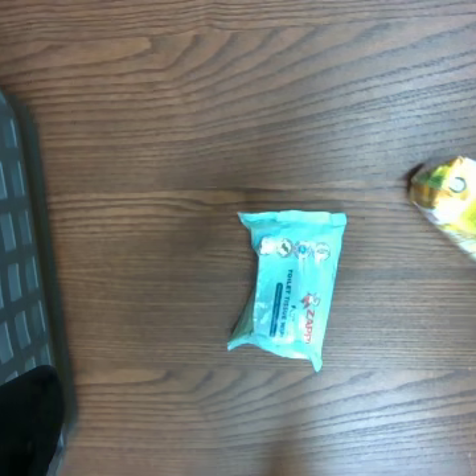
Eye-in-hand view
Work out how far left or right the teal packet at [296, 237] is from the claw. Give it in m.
Looks like 0.012 meters to the right.

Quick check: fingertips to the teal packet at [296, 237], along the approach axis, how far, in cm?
23.5 centimeters ahead.

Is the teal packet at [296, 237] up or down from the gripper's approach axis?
The gripper should go down.

